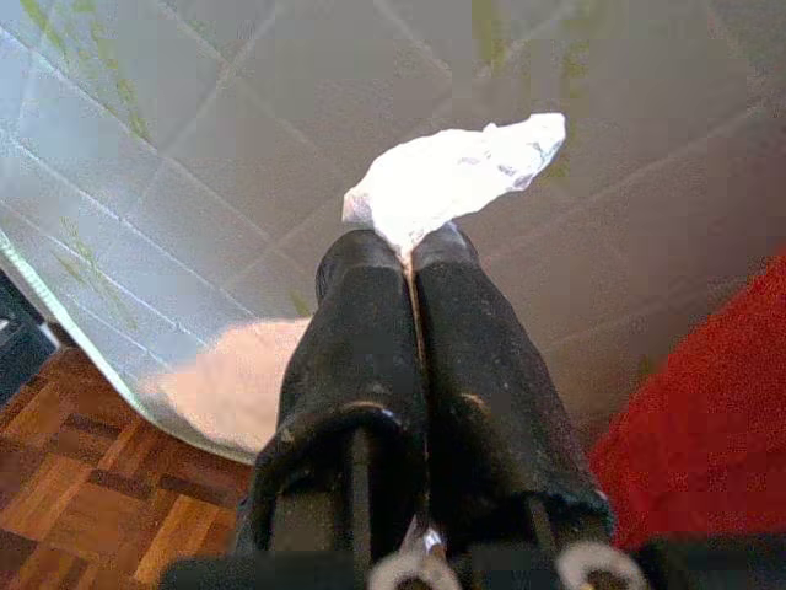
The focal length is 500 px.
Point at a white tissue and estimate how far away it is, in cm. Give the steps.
Pixel: (430, 181)
Opposite edges: (434, 135), (478, 209)
Span in pixels = sqrt((478 - 434)^2 + (209 - 135)^2) = 86 px
True span ≈ 1.7 cm
Depth = focal length * true span / span in pixels = 500 * 1.7 / 86 = 9.9 cm
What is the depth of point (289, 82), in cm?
29.6
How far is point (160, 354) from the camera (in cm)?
61.3
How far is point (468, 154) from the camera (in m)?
0.097
